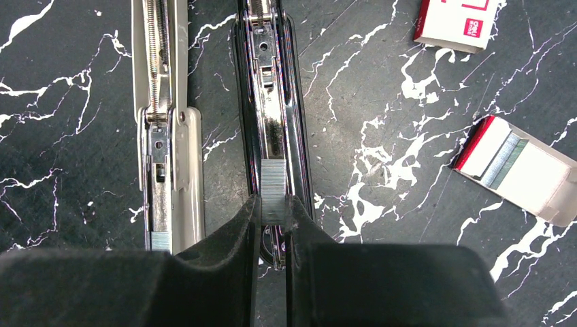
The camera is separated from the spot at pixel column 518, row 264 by 7.8 in.
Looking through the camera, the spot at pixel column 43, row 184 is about 7.5 in away.
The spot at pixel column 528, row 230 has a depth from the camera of 7.7 in.
